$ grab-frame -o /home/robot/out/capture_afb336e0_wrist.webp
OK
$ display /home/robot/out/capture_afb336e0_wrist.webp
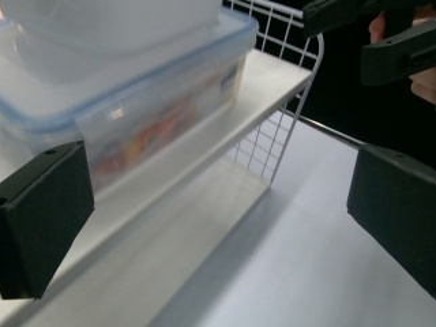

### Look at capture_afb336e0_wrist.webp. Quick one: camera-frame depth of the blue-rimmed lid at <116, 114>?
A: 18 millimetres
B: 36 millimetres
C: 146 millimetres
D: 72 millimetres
C

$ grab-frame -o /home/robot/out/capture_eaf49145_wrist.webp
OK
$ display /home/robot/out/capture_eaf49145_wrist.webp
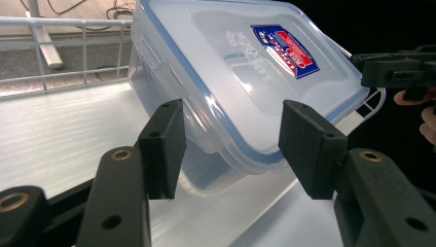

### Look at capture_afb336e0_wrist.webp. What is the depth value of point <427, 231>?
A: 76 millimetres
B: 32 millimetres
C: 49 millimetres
A

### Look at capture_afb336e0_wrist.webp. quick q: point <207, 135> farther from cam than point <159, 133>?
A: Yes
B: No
A

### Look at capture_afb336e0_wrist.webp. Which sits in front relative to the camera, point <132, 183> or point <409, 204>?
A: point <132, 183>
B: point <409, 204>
B

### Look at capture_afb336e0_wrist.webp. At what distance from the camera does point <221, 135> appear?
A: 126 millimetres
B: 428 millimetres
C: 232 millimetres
C

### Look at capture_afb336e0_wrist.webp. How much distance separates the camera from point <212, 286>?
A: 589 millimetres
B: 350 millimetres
B

